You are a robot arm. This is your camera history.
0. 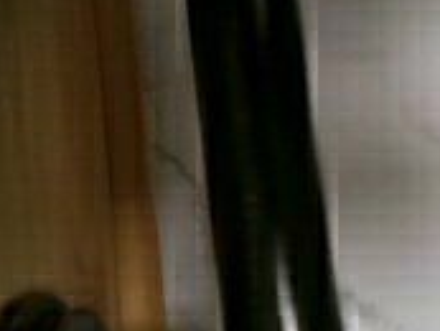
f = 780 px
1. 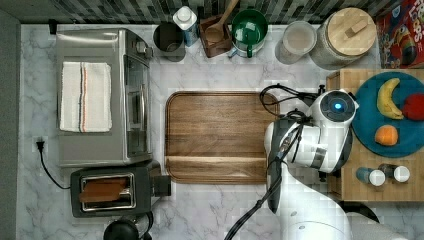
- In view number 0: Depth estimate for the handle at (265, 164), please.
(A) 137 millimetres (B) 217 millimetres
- A
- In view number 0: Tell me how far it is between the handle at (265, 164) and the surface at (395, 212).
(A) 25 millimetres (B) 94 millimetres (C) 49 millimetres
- B
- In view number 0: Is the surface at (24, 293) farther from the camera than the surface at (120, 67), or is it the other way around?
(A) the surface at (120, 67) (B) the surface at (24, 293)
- A
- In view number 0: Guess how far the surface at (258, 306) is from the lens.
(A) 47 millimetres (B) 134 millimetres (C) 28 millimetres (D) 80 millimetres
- B
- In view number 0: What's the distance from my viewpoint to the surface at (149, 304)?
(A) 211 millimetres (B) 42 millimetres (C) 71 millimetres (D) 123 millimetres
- A
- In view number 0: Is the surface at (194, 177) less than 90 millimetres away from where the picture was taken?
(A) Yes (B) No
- B
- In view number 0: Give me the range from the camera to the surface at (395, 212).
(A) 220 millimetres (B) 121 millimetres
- A
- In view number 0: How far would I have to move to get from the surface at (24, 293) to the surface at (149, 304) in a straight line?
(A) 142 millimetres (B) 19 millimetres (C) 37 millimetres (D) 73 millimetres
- D
